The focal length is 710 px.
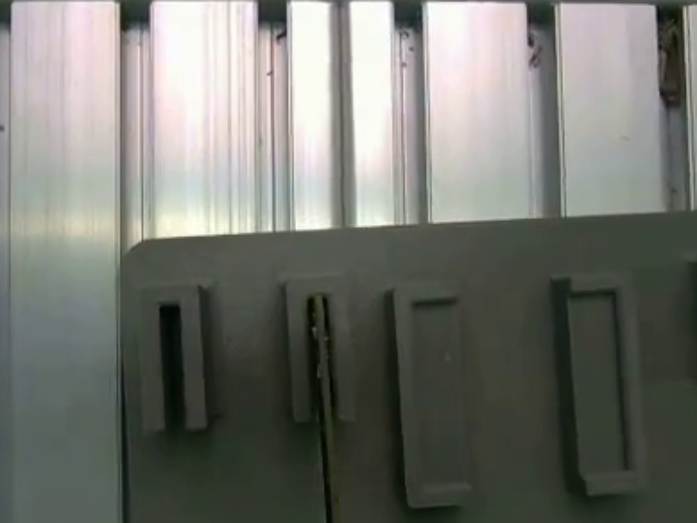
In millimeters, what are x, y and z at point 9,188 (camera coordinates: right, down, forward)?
(-96, -21, 196)

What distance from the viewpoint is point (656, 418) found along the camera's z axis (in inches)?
7.99

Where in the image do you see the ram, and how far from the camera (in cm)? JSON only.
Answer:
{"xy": [328, 436], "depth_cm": 16.4}

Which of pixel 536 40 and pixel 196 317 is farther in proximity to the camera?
pixel 536 40

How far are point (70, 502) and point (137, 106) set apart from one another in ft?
0.37

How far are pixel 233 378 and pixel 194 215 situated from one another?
0.157 ft

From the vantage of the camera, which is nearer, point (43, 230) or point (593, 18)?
point (43, 230)

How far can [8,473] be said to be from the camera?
0.617ft

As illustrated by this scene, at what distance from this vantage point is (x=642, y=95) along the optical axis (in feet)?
0.72

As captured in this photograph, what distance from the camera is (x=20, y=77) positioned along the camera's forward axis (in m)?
0.20

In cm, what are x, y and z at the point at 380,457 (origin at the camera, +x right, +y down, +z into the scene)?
(0.9, 5.3, 19.2)

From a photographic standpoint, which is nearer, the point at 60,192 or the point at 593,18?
the point at 60,192

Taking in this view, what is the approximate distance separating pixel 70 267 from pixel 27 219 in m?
0.02

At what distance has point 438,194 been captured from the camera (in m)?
0.21

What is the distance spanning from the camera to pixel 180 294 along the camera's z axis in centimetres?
16.9

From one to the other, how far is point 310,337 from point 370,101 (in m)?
0.07

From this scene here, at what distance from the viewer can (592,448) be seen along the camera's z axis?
191 millimetres

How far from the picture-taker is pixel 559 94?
21.7 centimetres

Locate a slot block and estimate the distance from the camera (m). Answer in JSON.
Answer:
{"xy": [300, 373], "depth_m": 0.184}
